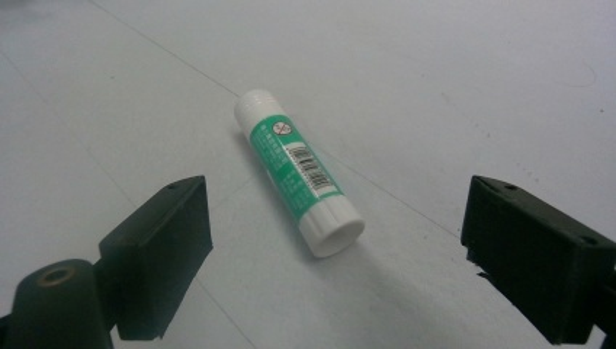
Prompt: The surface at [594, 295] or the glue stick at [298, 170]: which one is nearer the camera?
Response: the surface at [594, 295]

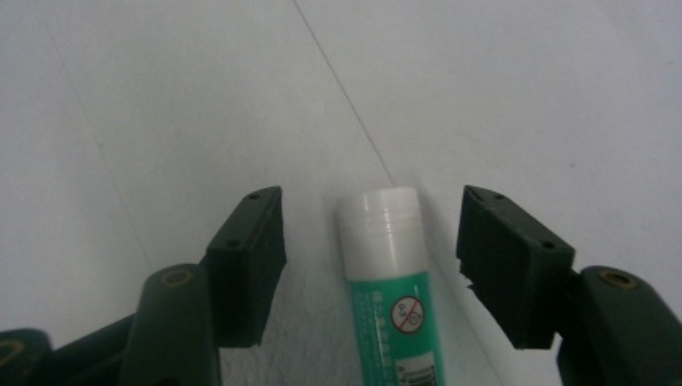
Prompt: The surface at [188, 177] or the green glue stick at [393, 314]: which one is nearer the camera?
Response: the green glue stick at [393, 314]

